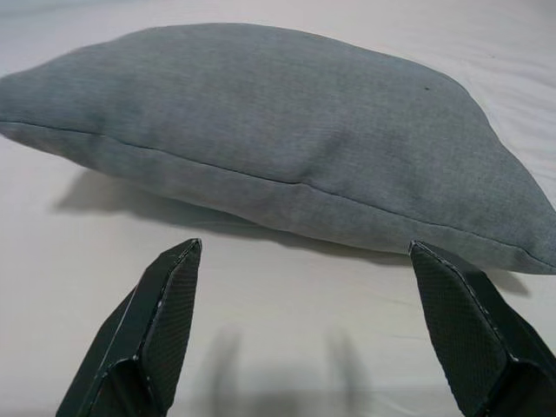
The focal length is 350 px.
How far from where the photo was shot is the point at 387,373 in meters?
0.240

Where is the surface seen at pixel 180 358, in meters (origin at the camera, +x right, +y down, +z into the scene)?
(-0.024, 0.039, 0.087)

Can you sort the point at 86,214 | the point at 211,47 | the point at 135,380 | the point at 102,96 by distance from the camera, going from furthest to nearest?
1. the point at 86,214
2. the point at 211,47
3. the point at 102,96
4. the point at 135,380

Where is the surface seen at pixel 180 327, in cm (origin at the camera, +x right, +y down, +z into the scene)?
(-2.4, 3.1, 8.7)

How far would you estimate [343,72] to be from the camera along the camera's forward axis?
0.264m

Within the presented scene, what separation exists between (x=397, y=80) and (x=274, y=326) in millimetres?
209

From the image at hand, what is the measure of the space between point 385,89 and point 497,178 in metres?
0.097

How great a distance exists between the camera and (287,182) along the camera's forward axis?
8.99 inches

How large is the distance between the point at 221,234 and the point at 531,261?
0.227 meters

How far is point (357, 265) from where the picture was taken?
0.283m

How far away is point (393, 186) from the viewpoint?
220 mm

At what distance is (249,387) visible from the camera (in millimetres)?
237

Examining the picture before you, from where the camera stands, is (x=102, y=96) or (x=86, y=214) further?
(x=86, y=214)

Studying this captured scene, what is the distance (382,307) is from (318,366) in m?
0.065

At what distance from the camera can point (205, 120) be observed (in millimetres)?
221

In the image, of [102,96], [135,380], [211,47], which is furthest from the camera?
[211,47]

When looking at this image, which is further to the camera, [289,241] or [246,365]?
[289,241]

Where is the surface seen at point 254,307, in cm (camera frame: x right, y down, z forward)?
(-1.7, 7.8, 26.3)

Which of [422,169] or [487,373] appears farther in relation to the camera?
[422,169]

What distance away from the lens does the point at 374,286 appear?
0.273 meters

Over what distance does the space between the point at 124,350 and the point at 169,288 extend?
1.8cm

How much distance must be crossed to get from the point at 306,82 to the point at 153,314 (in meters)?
0.210

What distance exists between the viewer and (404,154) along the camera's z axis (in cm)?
22.0
